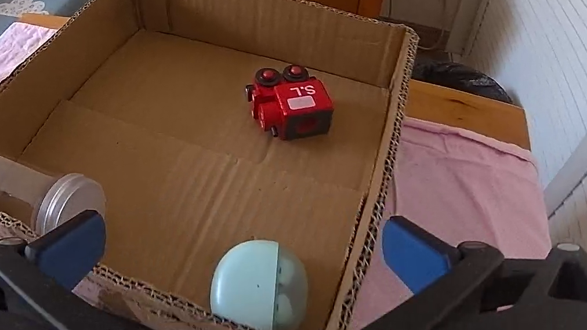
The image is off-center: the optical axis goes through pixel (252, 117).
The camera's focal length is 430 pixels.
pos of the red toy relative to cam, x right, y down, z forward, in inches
(1.2, -0.4, 11.6)
